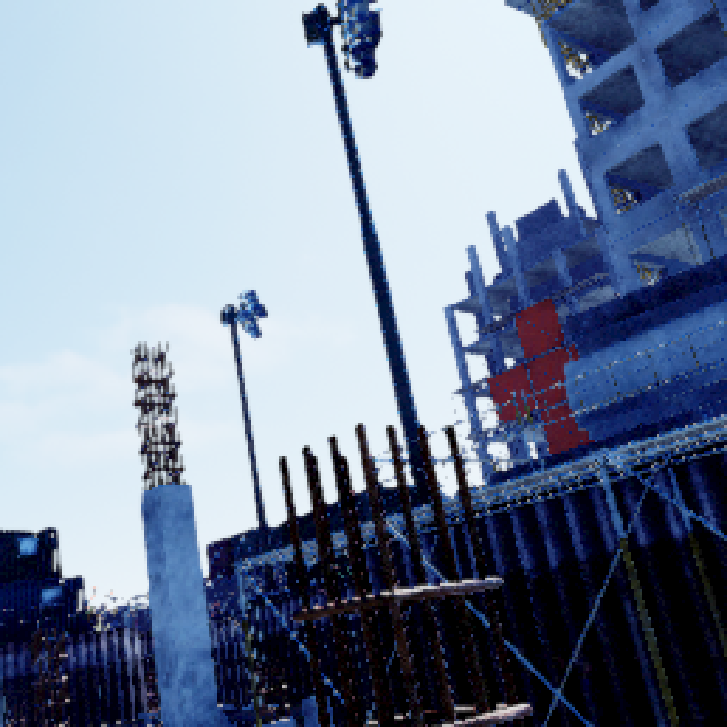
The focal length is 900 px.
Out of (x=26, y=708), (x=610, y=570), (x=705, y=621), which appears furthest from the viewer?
(x=26, y=708)

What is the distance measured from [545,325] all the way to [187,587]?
59618mm

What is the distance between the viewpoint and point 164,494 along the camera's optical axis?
1377 cm

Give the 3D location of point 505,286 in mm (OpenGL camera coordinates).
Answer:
(11589, 6807, -77645)

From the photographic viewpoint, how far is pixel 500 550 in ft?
47.7

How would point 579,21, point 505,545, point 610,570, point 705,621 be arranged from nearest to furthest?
point 705,621 < point 610,570 < point 505,545 < point 579,21

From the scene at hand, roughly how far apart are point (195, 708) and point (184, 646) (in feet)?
2.76

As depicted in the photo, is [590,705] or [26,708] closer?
[590,705]

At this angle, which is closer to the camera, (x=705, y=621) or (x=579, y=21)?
(x=705, y=621)

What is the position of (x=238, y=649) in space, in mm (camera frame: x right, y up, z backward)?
(-6597, -14327, -46456)

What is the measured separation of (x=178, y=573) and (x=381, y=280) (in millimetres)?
7218

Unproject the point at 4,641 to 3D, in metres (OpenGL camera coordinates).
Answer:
(-15.21, -11.56, -37.34)

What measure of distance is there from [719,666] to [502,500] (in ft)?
11.9

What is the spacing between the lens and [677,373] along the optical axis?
1610cm

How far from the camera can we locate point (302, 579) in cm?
325

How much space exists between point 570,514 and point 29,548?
34.4m

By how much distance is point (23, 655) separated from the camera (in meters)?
35.4

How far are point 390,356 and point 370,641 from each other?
14605mm

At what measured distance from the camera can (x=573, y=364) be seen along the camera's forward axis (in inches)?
694

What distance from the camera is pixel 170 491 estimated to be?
13844mm

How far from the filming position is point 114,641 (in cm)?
3795

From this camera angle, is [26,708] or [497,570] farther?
[26,708]

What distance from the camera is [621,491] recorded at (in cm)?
1318
